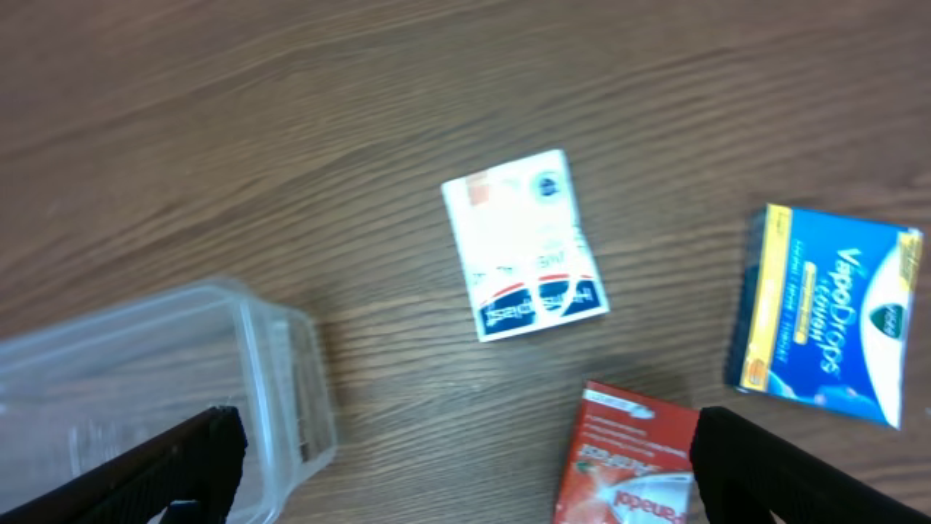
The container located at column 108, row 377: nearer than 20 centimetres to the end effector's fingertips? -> Nope
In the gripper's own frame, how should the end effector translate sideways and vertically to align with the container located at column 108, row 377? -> Left 27.7 centimetres, down 16.4 centimetres
